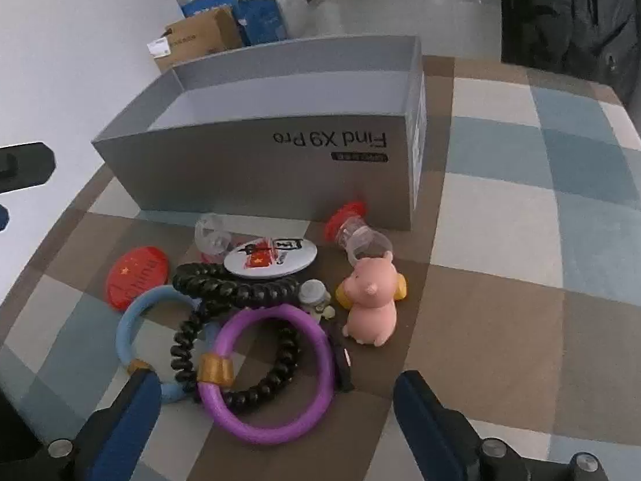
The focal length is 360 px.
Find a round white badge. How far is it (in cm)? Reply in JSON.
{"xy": [261, 258], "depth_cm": 15.3}
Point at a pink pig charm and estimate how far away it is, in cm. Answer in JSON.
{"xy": [371, 286], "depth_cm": 12.5}
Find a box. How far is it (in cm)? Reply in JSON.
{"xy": [303, 127], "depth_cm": 13.0}
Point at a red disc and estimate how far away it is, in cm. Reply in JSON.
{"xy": [142, 268], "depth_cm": 18.8}
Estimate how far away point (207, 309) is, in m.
0.146
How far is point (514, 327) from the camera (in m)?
0.117
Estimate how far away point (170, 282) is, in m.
0.185
